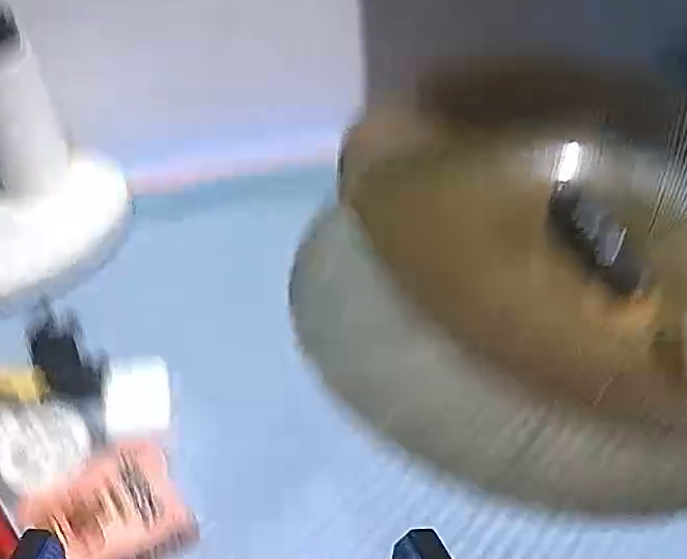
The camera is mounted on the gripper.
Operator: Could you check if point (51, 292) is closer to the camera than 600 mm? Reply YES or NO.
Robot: YES.
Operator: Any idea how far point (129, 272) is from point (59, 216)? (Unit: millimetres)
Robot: 67
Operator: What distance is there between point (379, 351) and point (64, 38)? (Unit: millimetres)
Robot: 307
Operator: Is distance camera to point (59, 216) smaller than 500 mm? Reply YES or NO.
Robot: YES.
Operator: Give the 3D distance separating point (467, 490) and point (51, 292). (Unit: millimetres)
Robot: 238
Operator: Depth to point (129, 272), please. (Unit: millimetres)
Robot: 330
